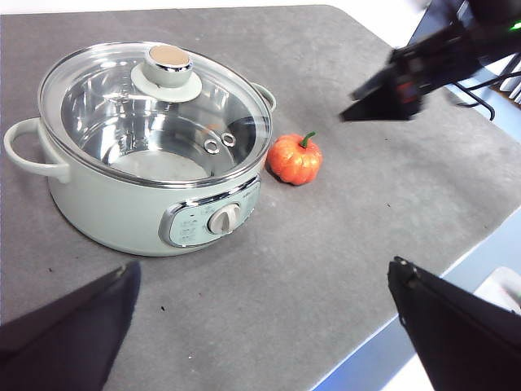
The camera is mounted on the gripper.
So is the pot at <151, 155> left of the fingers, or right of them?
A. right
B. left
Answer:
B
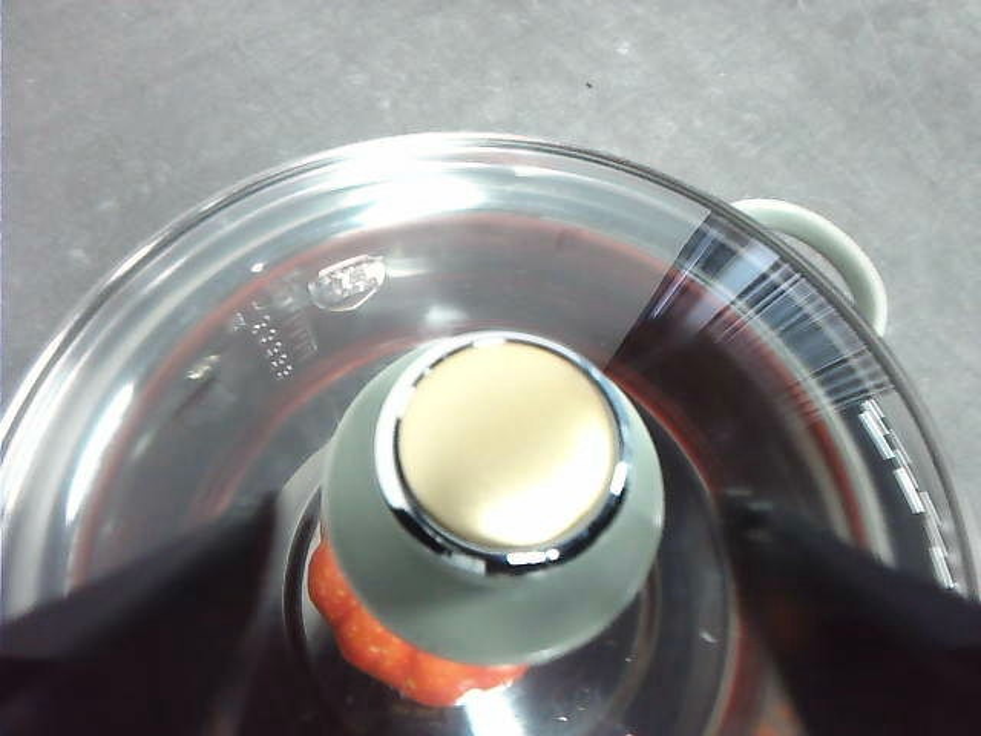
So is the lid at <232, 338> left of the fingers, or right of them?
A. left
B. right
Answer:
A
